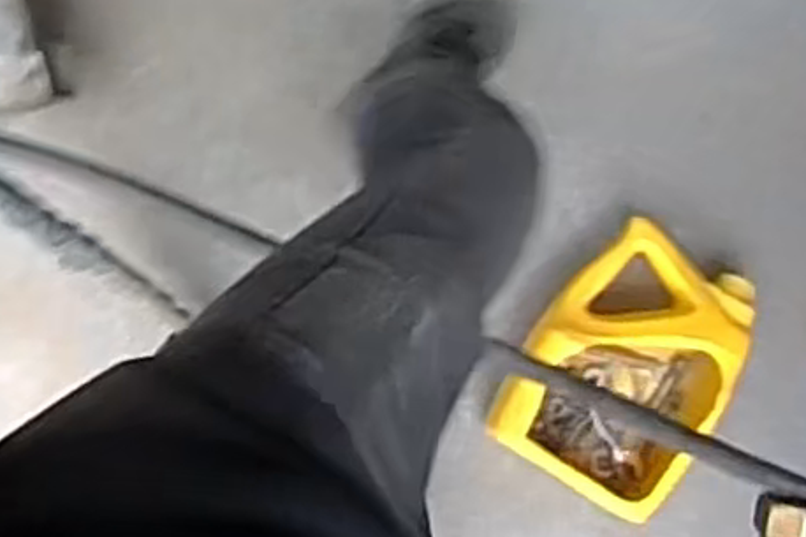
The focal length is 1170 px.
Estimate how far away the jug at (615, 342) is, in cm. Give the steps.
Edge pixels: (726, 268), (578, 496)
Physical size ≈ 29.8 cm
Size in the image = √((726 - 578)² + (496 - 268)²) = 272 px
Distance from the camera = focal length × physical size / size in the image = 1170 × 29.8 / 272 = 128.2 cm
